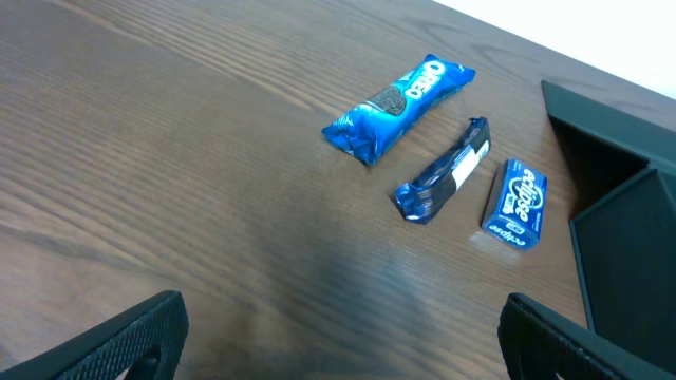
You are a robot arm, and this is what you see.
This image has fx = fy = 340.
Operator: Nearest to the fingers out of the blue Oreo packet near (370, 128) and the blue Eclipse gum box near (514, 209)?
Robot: The blue Oreo packet
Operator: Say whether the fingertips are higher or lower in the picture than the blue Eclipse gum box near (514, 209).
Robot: Lower
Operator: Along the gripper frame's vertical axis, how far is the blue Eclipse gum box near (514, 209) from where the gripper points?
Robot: 5.9 cm down
